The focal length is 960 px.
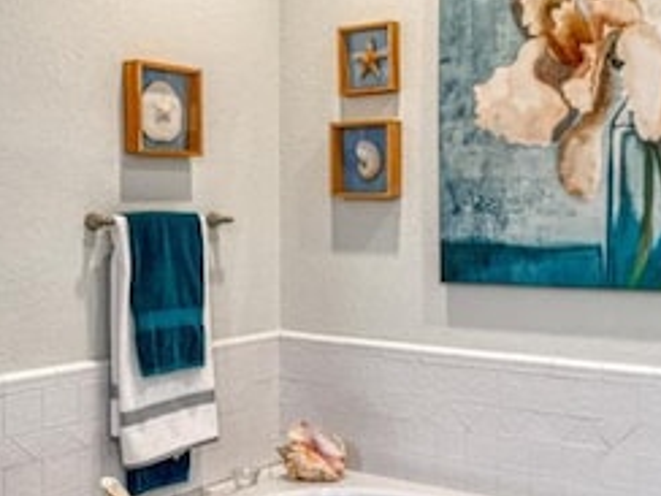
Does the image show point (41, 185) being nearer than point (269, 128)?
Yes

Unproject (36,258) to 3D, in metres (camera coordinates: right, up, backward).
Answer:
(-0.76, -0.02, -2.63)

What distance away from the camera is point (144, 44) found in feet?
9.43

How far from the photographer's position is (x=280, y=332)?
333 cm

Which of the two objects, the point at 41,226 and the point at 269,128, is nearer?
the point at 41,226

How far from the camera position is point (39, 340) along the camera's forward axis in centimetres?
264

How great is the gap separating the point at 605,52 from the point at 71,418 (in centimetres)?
176

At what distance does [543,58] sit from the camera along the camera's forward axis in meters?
2.67

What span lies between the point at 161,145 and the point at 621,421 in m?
1.54

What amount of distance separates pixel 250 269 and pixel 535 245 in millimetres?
989

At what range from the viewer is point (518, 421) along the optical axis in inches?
110

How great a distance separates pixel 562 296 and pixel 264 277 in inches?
41.3

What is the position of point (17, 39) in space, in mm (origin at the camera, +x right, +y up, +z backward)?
(-792, 540, -2566)

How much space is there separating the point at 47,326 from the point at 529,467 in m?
1.39

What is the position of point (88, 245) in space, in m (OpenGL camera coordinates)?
(-0.65, 0.01, -2.74)

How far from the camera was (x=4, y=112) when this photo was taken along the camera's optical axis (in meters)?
2.55

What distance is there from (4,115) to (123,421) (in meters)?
0.88

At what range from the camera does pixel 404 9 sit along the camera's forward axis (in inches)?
118

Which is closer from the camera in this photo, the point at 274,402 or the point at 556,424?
the point at 556,424

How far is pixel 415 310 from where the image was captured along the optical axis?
3.02 m

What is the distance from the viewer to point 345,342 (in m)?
3.17
